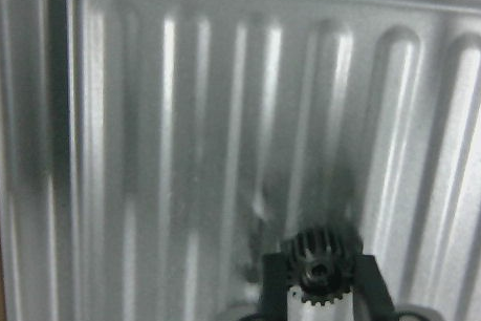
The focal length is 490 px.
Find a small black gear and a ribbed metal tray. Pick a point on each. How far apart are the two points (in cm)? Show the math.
Small black gear: pixel (321, 252), depth ≈ 14.7 cm
Ribbed metal tray: pixel (223, 78), depth ≈ 14.2 cm
Offset across the image ≈ 6.0 cm
Depth offset = 14.7 - 14.2 = 0.5 cm
Distance = √(offset across the image² + depth offset²) = √(6.0² + 0.5²) = 6.0 cm
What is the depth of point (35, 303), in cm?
16.2
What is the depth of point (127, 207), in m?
0.15
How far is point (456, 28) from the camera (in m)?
0.14
